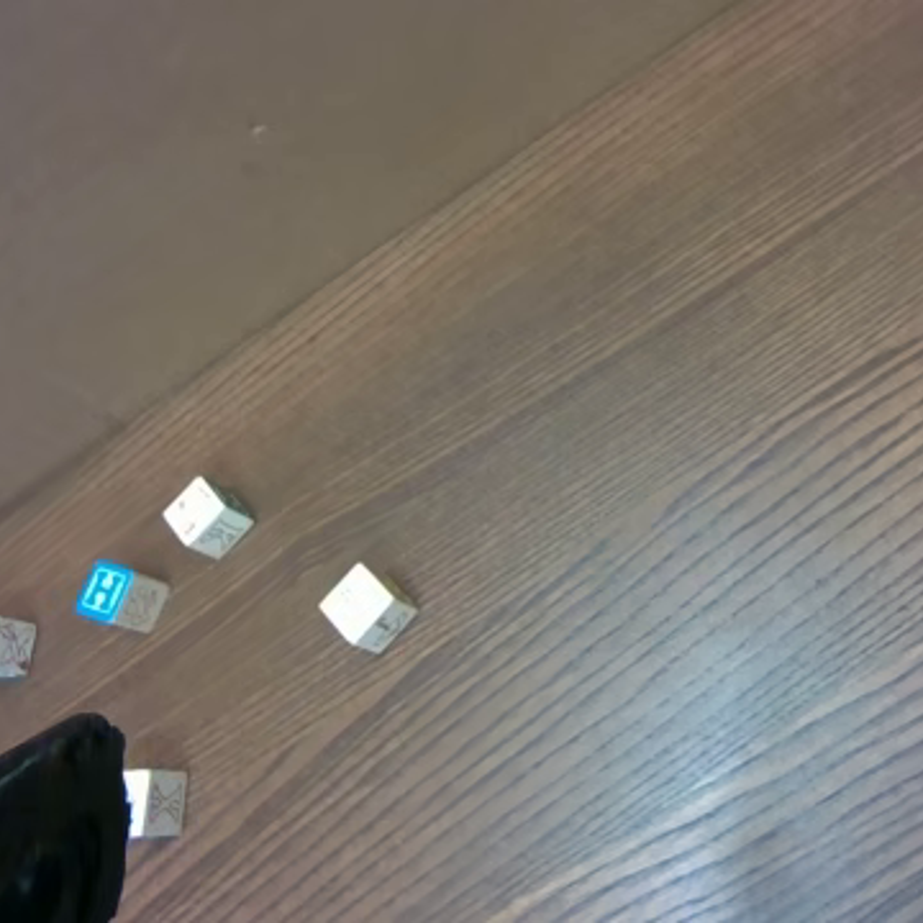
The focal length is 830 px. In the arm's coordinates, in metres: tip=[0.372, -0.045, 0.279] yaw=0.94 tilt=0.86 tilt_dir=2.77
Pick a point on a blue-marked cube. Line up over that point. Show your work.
Blue-marked cube: at (121, 593)
Where the gripper would land: (758, 793)
Error right in the image ≈ -0.334 m
Error up in the image ≈ 0.099 m
Image right, in the arm's axes = (cos(yaw), sin(yaw)) = (cos(0.94), sin(0.94)) = (0.590, 0.808)
Image up, in the arm's axes = (-sin(yaw), cos(yaw)) = (-0.808, 0.590)
Move = error right * image right + error up * image up = -0.334 * (0.590, 0.808) + 0.099 * (-0.808, 0.590) = (-0.277, -0.211) m
Target = tip + move = (0.372, -0.045) + (-0.277, -0.211) = (0.095, -0.256) m
Distance to move = sqrt((-0.277)^2 + (-0.211)^2) = 0.348 m
Lined up before the move (within 0.02 m)? 0.348 >= 0.02, so no
